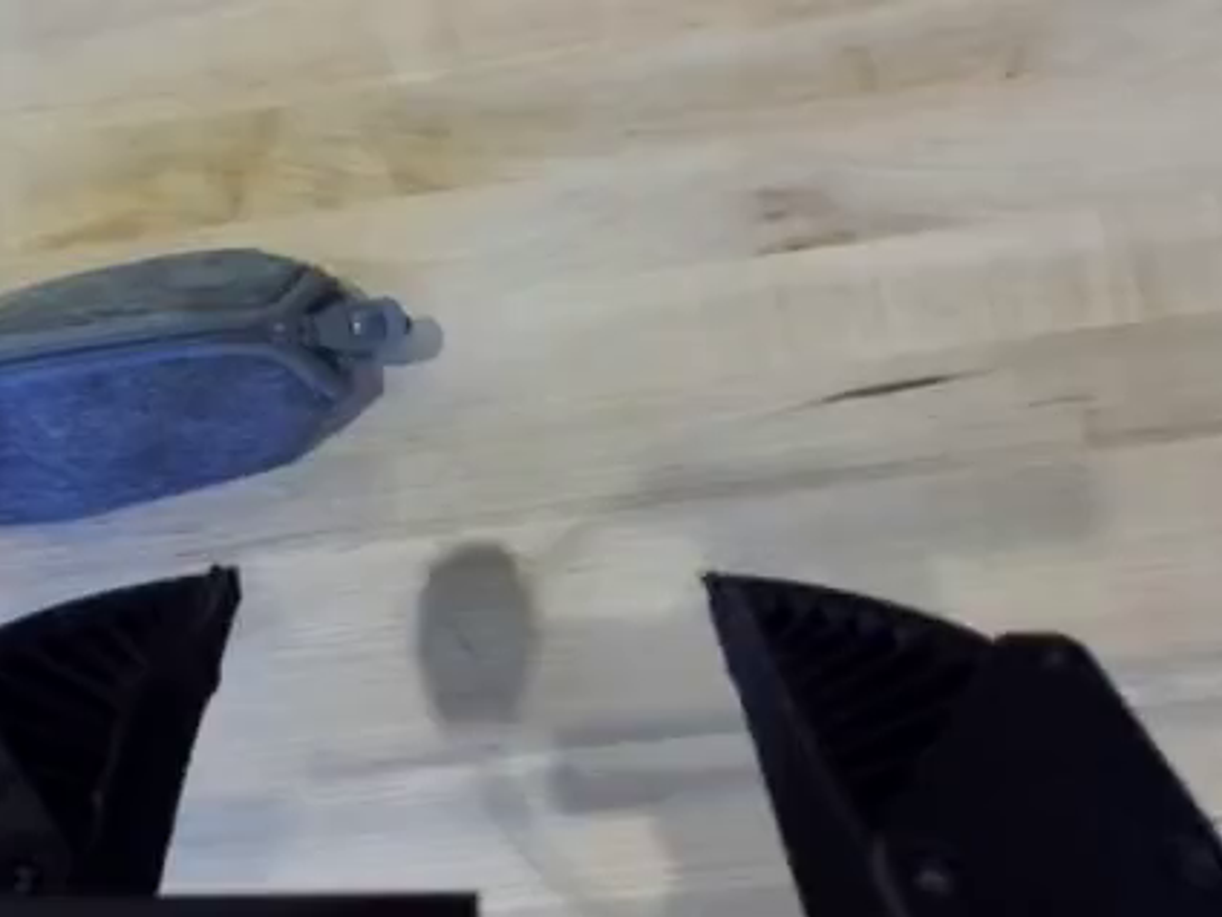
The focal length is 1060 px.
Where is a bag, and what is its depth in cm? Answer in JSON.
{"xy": [142, 379], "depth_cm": 35.9}
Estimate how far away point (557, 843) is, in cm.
40.2
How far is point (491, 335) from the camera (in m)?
0.42
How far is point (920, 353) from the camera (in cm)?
40.3
